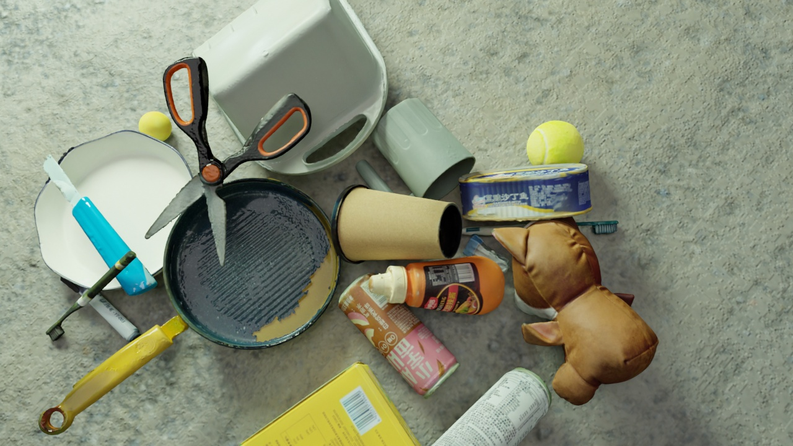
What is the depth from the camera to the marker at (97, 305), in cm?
69.8
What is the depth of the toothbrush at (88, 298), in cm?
66.4
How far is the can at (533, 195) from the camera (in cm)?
64.3
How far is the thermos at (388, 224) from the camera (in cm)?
63.6
